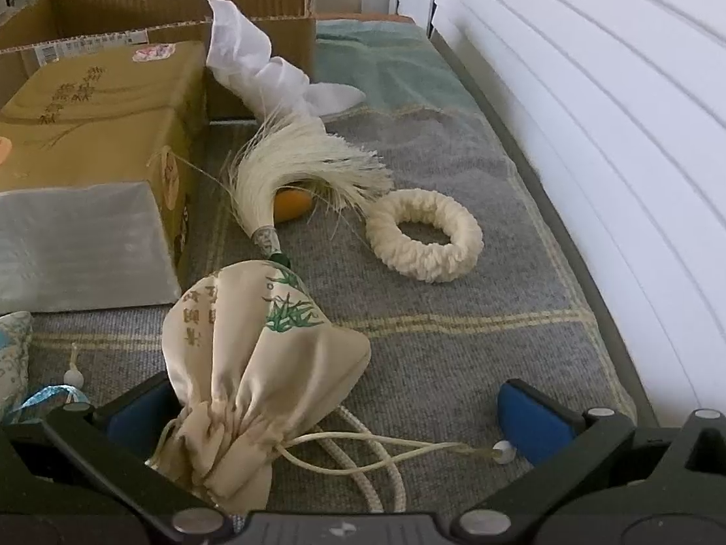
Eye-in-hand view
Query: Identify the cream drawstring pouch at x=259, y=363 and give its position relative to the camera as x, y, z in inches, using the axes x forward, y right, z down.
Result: (4.9, -0.8, 1.0)
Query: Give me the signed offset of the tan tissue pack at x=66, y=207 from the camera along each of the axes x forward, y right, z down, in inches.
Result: (5.4, -3.5, -0.8)
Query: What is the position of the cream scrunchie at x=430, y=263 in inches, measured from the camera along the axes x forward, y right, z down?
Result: (6.9, 1.3, -0.1)
